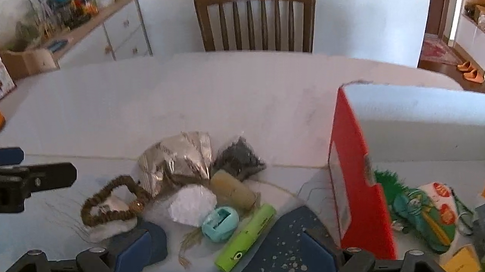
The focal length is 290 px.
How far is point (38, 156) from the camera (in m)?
0.416
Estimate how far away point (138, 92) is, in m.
0.493
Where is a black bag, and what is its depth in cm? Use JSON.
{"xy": [238, 158], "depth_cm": 32.1}
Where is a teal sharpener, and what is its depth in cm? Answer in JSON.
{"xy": [220, 224], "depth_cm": 27.2}
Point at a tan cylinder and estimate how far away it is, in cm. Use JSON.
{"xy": [233, 190], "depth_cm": 29.2}
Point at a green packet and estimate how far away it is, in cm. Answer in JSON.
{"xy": [416, 213], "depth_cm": 23.0}
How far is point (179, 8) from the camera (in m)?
1.105
